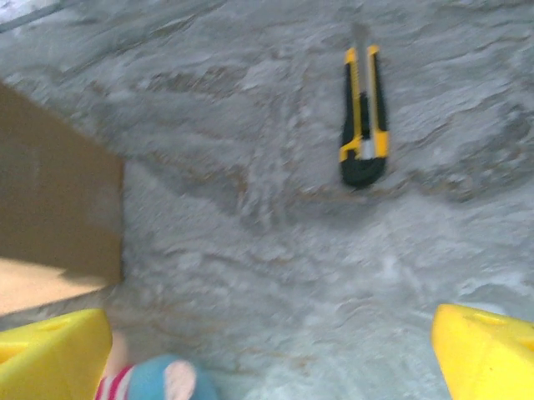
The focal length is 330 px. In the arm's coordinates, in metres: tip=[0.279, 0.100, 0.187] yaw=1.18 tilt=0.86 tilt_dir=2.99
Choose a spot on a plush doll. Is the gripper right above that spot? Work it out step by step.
Plush doll: at (165, 377)
Going straight down, the gripper lands at: (332, 327)
Offset right in the image ≈ -0.103 m
Offset up in the image ≈ -0.027 m
Image right, in the arm's axes = (cos(yaw), sin(yaw)) = (cos(1.18), sin(1.18)) = (0.381, 0.925)
Image up, in the arm's axes = (-sin(yaw), cos(yaw)) = (-0.925, 0.381)
Move = offset right × image right + offset up × image up = -0.103 × (0.381, 0.925) + (-0.027) × (-0.925, 0.381) = (-0.014, -0.106) m
New position = tip + move = (0.279, 0.100) + (-0.014, -0.106) = (0.265, -0.006) m
Length of the move = √((-0.014)² + (-0.106)²) = 0.107 m
Lined up (within 0.02 m)? 0.107 ≥ 0.02, so no
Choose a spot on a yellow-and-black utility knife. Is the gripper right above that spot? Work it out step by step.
Yellow-and-black utility knife: at (364, 149)
Going straight down, the gripper lands at: (332, 327)
Offset right in the image ≈ 0.041 m
Offset up in the image ≈ 0.138 m
Image right, in the arm's axes = (cos(yaw), sin(yaw)) = (cos(1.18), sin(1.18)) = (0.381, 0.925)
Image up, in the arm's axes = (-sin(yaw), cos(yaw)) = (-0.925, 0.381)
Move = offset right × image right + offset up × image up = 0.041 × (0.381, 0.925) + 0.138 × (-0.925, 0.381) = (-0.112, 0.091) m
New position = tip + move = (0.279, 0.100) + (-0.112, 0.091) = (0.167, 0.191) m
Length of the move = √((-0.112)² + 0.091²) = 0.144 m
Lined up (within 0.02 m)? 0.144 ≥ 0.02, so no
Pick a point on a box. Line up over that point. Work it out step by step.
Box: at (60, 179)
Going straight down, the gripper lands at: (332, 327)
Offset right in the image ≈ -0.195 m
Offset up in the image ≈ 0.114 m
Image right, in the arm's axes = (cos(yaw), sin(yaw)) = (cos(1.18), sin(1.18)) = (0.381, 0.925)
Image up, in the arm's axes = (-sin(yaw), cos(yaw)) = (-0.925, 0.381)
Move = offset right × image right + offset up × image up = -0.195 × (0.381, 0.925) + 0.114 × (-0.925, 0.381) = (-0.180, -0.137) m
New position = tip + move = (0.279, 0.100) + (-0.180, -0.137) = (0.099, -0.037) m
Length of the move = √((-0.180)² + (-0.137)²) = 0.226 m
Lined up already (within 0.02 m)? 0.226 ≥ 0.02, so no
